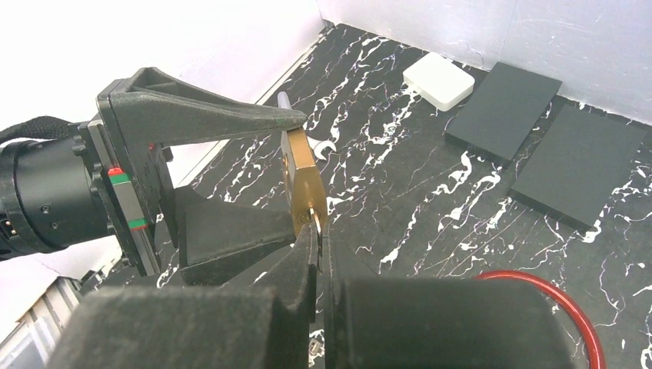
Compared with the padlock, does the white block seen at (x=439, y=81) need the focus ring turned more toward infinity?
A: no
B: yes

B

When painting this scene from back to front, would the padlock be painted after the white block seen at (x=439, y=81)?
A: yes
B: no

A

From the camera's view, does putting your hand on the right side of the white block seen at (x=439, y=81) and pushing move the white block seen at (x=439, y=81) toward the padlock?
A: yes
B: no

A

Which way, leftward or rightward in the camera's view, must the white block seen at (x=439, y=81) be slid to knock into the padlock?
A: rightward
B: leftward

B

